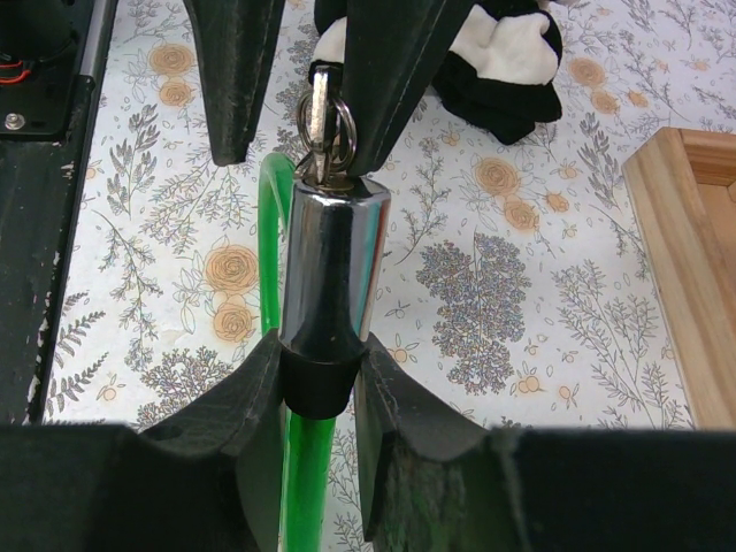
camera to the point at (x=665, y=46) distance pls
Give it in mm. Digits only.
563
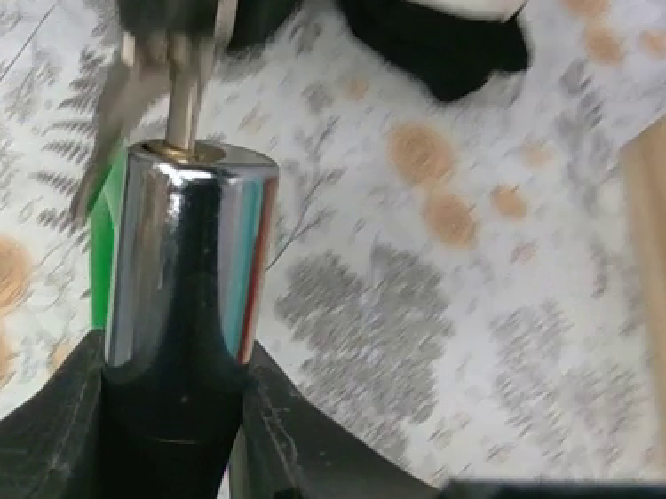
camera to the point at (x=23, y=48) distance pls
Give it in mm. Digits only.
381
